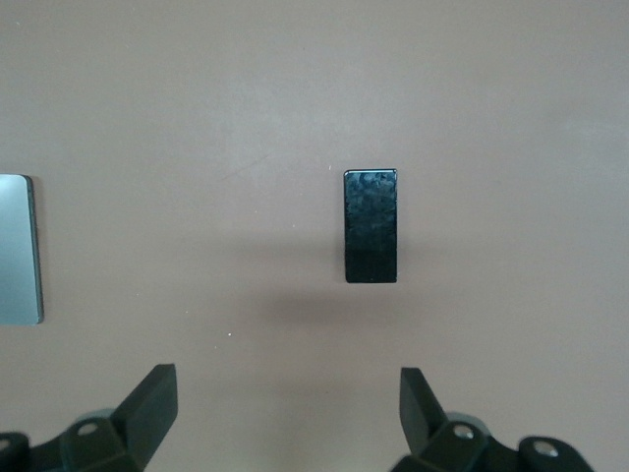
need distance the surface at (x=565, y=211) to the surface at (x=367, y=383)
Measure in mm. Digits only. 370
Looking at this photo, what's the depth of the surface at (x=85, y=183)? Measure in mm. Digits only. 513
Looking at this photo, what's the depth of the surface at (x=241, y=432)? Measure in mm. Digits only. 566
